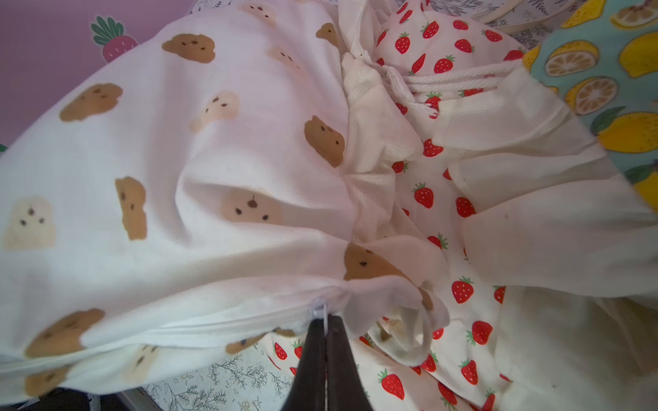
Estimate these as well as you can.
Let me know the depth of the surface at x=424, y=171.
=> 207 mm
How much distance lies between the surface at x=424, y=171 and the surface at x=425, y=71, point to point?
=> 89 mm
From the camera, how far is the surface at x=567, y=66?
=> 140 mm
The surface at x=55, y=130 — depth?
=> 132 mm
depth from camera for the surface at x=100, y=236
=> 115 mm
